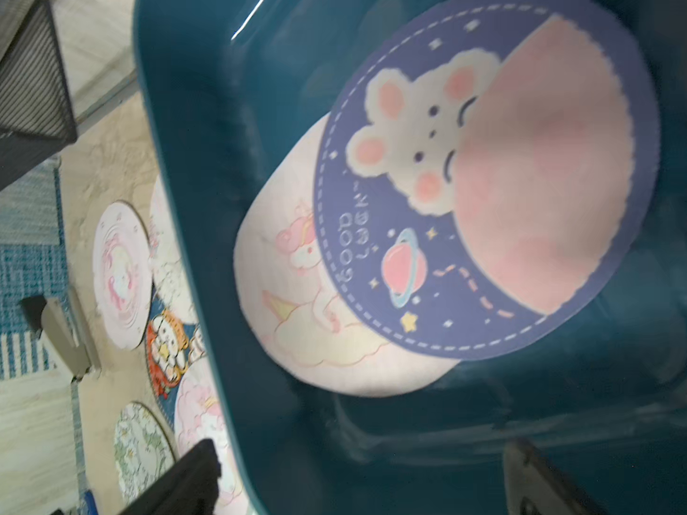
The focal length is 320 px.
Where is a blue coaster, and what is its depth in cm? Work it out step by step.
Pixel: (479, 187)
Edge pixels: (315, 179), (655, 179)
Size in pixels = 655 - 315 = 340 px
True size ~ 17.4 cm
Distance from the camera = focal length * true size / size in pixels = 320 * 17.4 / 340 = 16.4 cm
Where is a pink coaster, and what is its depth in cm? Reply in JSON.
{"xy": [287, 304], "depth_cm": 22.5}
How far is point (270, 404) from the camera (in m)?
0.21
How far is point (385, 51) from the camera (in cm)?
18.5
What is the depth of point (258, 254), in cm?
22.9
